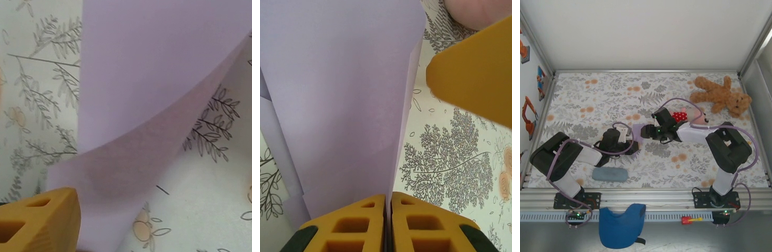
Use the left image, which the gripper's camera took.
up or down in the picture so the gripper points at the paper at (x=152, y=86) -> up
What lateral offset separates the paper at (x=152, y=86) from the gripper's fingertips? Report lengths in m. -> left 0.007
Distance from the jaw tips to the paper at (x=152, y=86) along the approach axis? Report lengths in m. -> 0.049
